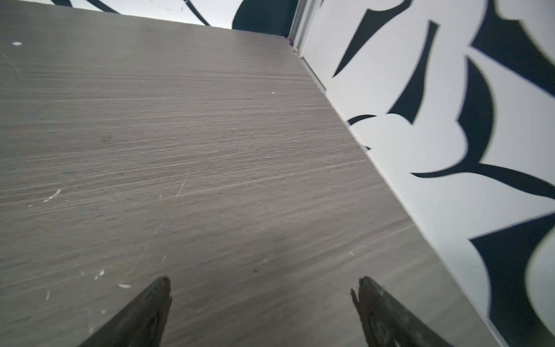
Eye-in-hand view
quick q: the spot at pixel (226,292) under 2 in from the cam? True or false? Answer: False.
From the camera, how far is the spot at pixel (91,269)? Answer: The camera is 5.0 in from the spot at pixel (91,269).
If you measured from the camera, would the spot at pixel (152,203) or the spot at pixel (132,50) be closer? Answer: It looks like the spot at pixel (152,203) is nearer.
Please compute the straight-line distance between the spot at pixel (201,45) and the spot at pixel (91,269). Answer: It's about 12.9 in.
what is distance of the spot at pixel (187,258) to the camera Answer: Looks like 5.7 in.
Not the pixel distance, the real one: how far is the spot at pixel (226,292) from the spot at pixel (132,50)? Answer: Around 12.6 in, point to point.
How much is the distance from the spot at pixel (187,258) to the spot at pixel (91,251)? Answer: It comes to 2.5 in.
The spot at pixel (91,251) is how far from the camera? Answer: Roughly 5.2 in.
